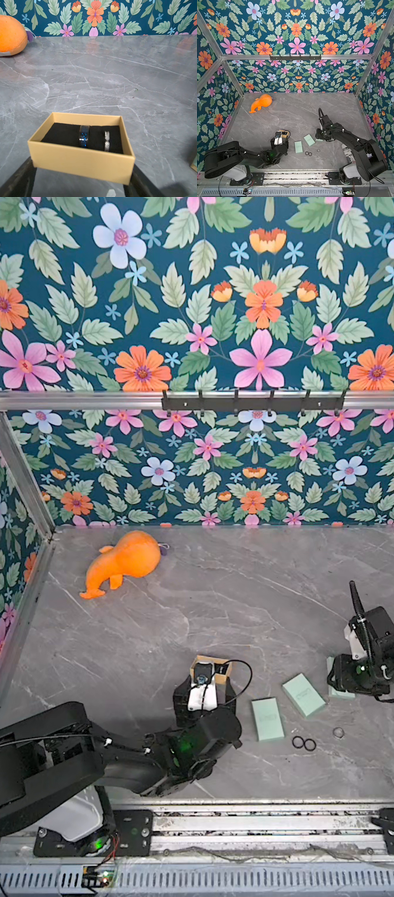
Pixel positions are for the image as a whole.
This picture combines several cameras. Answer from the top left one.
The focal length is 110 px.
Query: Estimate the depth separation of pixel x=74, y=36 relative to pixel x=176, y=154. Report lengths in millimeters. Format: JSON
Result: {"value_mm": 297}
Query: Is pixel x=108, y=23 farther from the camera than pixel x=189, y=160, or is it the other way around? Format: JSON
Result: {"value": "pixel x=108, y=23"}
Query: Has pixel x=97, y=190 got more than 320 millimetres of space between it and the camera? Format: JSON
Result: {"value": false}
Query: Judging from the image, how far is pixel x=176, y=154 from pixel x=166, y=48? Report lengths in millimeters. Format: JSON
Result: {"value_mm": 403}
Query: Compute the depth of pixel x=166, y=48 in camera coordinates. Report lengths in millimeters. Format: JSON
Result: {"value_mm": 464}
